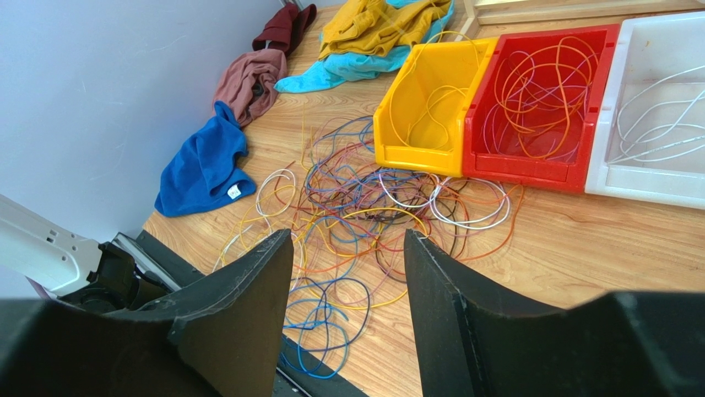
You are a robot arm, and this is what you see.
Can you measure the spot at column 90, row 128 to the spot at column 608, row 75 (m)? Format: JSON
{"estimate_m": 0.851}
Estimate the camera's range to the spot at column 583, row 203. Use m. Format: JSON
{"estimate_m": 0.360}
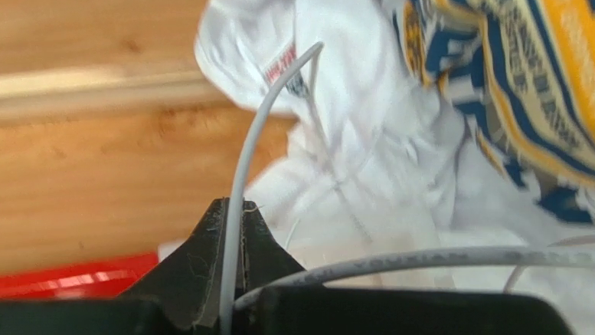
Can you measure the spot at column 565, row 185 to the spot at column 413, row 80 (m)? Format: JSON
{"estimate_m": 0.078}
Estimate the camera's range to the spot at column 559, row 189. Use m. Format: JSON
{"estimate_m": 0.218}
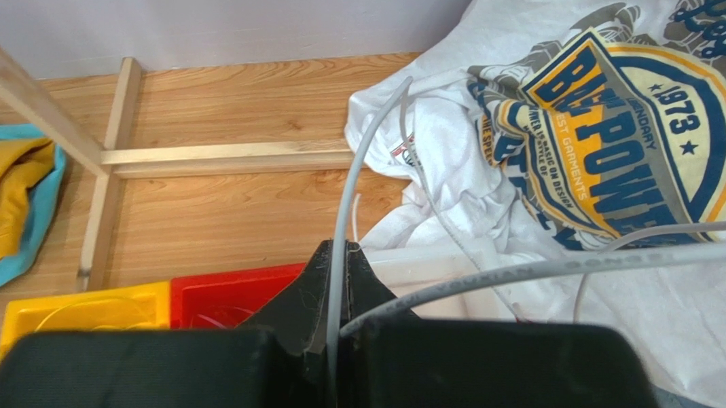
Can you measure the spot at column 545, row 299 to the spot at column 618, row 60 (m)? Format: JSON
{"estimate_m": 0.185}
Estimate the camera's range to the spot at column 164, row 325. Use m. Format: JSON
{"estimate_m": 0.301}
